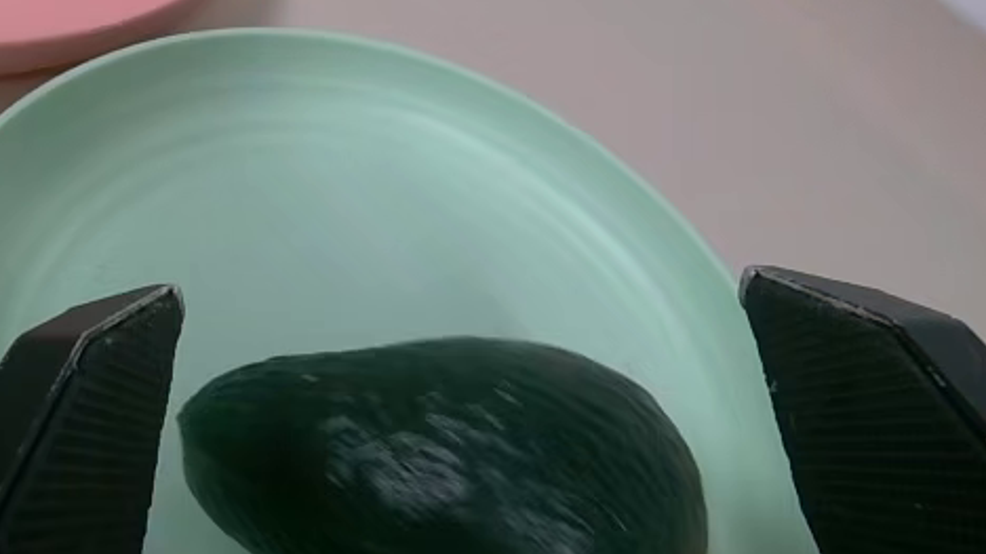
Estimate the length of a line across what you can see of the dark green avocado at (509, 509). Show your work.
Physical size ≈ 8.2 cm
Edges: (205, 509), (704, 509)
Size in the image = 704 - 205 = 499 px
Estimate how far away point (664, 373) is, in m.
0.202
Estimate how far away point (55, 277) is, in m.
0.165
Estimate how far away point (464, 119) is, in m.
0.233
